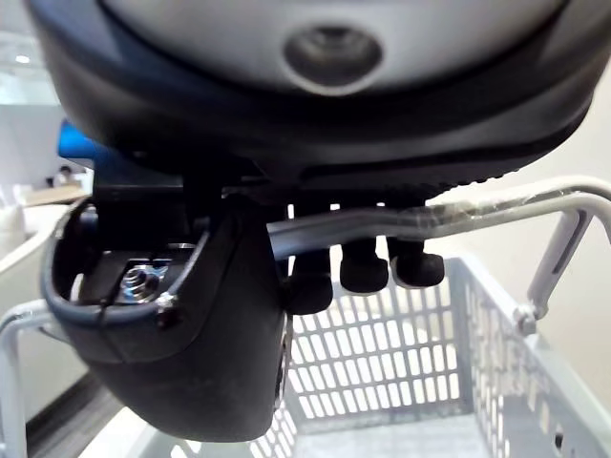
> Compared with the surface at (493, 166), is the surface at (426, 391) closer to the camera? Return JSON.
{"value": false}
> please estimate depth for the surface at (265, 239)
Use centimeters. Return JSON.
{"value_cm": 8}
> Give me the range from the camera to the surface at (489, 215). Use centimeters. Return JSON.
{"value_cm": 9}
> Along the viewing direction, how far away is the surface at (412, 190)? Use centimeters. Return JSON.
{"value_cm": 8}
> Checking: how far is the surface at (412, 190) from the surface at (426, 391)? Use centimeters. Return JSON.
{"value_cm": 35}
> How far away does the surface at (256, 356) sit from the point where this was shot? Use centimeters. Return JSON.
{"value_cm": 7}
